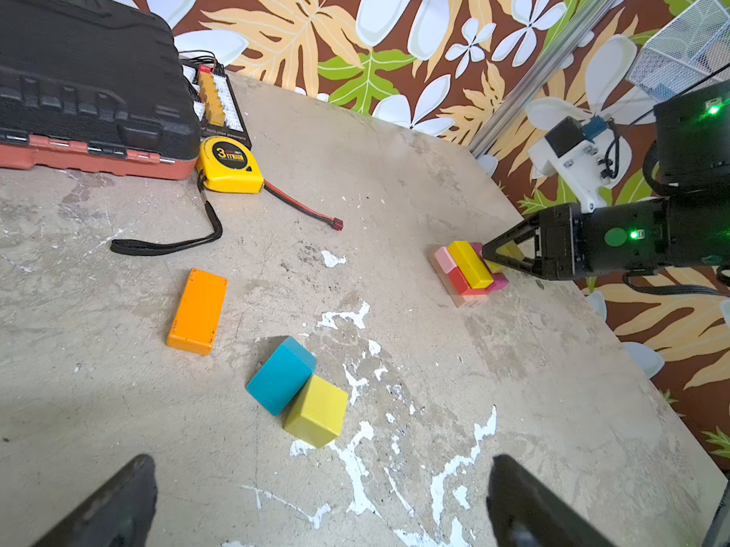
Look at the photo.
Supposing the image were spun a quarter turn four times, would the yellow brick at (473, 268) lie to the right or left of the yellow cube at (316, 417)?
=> right
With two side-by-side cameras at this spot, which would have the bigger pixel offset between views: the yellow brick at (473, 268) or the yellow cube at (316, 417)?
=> the yellow cube
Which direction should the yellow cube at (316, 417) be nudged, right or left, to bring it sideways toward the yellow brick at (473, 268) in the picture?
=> right
